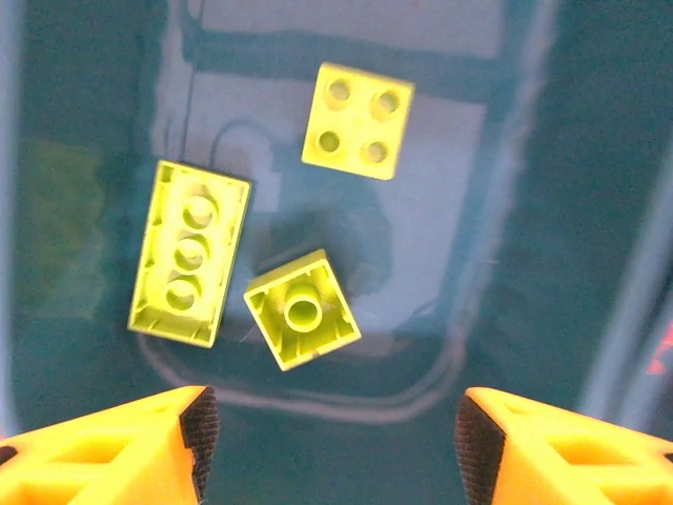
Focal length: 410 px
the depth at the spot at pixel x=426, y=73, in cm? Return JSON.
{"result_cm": 15.2}
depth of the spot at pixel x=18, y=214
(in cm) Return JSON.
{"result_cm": 9.8}
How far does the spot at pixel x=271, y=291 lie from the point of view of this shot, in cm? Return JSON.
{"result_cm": 15.4}
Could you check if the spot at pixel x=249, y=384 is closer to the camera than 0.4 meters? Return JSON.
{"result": true}
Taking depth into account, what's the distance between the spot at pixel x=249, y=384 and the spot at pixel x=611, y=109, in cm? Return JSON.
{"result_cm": 16.3}
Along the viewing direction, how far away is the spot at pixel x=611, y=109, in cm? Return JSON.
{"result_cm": 12.3}
